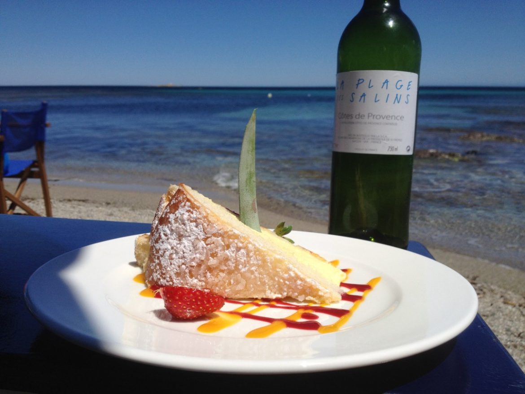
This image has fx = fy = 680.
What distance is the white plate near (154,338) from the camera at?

33.2cm

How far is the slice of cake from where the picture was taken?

43.7cm

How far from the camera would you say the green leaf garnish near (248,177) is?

45.0cm

